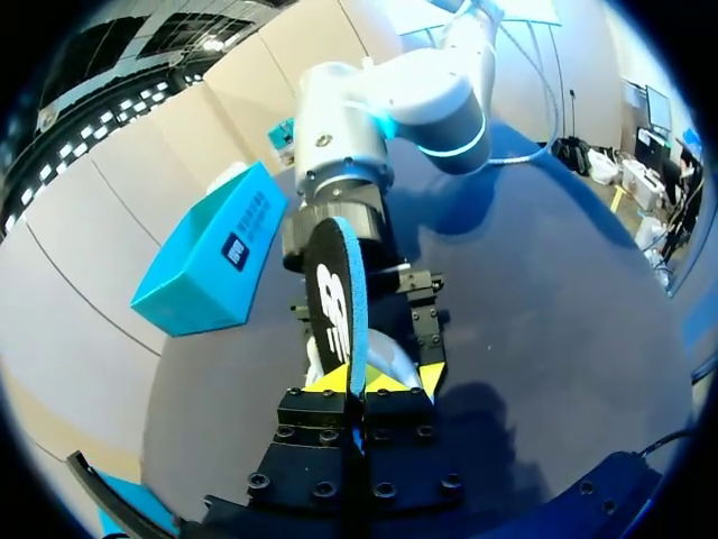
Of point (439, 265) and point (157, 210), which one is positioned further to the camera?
point (157, 210)

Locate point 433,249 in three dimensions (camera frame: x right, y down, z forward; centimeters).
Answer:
(10.3, -3.4, 30.6)

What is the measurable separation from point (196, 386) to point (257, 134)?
94.43 inches

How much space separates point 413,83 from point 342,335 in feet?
0.71

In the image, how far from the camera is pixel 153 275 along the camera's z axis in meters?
0.43

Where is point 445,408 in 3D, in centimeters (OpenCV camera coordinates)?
(8.2, 12.3, 18.4)

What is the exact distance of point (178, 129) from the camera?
1434 millimetres

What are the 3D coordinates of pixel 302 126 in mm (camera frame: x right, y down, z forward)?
(-55, -150, 201)

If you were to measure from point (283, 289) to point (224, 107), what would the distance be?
2478mm

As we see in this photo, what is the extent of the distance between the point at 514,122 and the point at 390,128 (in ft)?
6.68

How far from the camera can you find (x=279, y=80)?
145.5cm

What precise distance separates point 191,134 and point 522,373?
2.67 metres

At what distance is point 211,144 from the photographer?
1.77 metres

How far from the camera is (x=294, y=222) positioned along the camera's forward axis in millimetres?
144

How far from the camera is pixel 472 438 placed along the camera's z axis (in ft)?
0.51

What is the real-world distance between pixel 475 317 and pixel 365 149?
0.20 metres

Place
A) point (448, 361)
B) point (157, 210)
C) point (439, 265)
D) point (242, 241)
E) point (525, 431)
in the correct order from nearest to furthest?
point (525, 431)
point (448, 361)
point (439, 265)
point (242, 241)
point (157, 210)

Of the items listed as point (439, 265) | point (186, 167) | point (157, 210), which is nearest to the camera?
point (439, 265)

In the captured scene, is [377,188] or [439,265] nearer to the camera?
[377,188]

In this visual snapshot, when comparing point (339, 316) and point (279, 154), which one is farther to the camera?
point (279, 154)

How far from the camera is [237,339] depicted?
345 millimetres

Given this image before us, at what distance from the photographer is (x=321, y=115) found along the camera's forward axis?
0.626 ft

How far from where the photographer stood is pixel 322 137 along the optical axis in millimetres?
184
